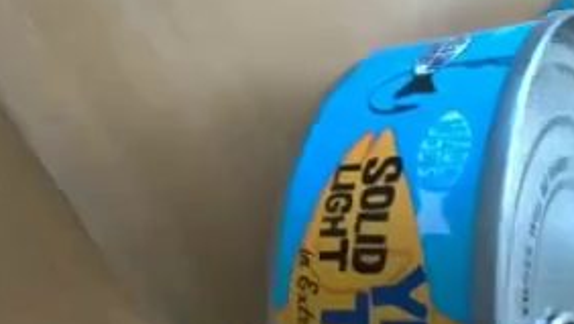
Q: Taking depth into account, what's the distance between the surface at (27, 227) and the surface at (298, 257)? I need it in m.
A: 0.08m.
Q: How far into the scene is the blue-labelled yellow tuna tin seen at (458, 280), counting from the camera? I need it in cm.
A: 7cm.
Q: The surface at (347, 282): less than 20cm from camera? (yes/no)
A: Yes.
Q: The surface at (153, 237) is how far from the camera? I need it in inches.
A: 6in.
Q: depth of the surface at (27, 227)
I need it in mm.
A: 144mm.
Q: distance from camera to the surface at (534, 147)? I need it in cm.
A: 8cm.
